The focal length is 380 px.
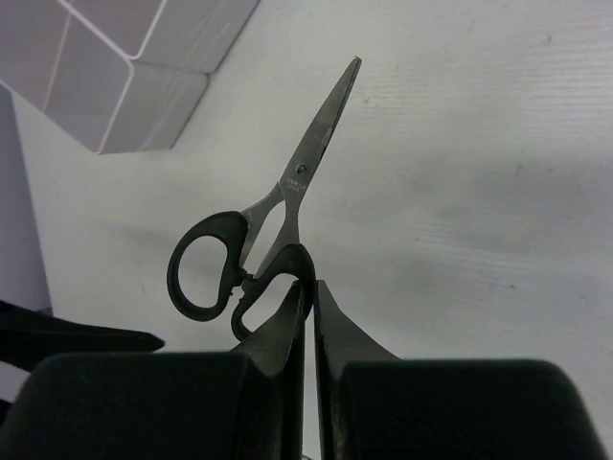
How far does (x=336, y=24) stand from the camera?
24.5 centimetres

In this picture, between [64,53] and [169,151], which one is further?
[169,151]

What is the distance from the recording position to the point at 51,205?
1.725ft

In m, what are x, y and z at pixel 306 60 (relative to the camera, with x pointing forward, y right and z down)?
(0.263, -0.006, -0.123)

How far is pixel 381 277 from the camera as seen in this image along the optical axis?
266 millimetres

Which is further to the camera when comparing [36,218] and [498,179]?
[36,218]

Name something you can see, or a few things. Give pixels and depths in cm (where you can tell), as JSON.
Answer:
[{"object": "black-handled scissors", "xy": [278, 220]}, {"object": "bins", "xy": [144, 57], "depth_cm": 25.2}]

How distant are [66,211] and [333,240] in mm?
417

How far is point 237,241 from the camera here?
141mm

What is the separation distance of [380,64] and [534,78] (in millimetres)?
88

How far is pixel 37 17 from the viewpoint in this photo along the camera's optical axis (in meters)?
0.282

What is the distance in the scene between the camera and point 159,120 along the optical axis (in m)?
0.313

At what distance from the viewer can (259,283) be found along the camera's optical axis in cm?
14.5

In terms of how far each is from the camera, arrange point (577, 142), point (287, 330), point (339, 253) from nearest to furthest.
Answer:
point (287, 330), point (577, 142), point (339, 253)

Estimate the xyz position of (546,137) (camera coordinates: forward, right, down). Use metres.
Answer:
(0.196, 0.122, -0.052)

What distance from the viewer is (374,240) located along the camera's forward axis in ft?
0.861

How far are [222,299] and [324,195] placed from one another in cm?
14.6

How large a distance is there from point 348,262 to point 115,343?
15.8cm
